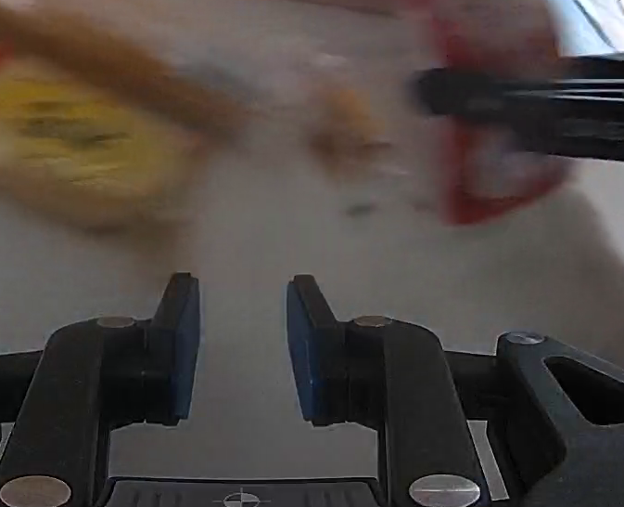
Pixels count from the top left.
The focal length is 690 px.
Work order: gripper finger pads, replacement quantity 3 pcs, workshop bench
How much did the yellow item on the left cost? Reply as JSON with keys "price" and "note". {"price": null, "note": "The price can't be told from the photo."}
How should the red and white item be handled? Grip it gently and steadily, since its contents and sturdiness aren't clear from the blurry view.
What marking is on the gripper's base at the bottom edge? There is a small round crosshair mark with light and dark quarters.
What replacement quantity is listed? 3 pcs
Which one is more in the foreground, the spot near (43, 77) or the spot near (487, 30)? spot near (43, 77)
